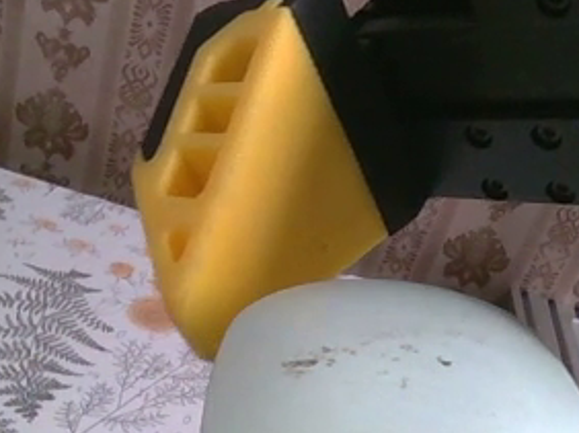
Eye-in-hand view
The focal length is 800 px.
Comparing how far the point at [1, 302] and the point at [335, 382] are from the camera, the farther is the point at [1, 302].
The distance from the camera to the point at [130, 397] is 21.1 inches.
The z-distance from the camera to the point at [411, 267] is 31.4 inches.
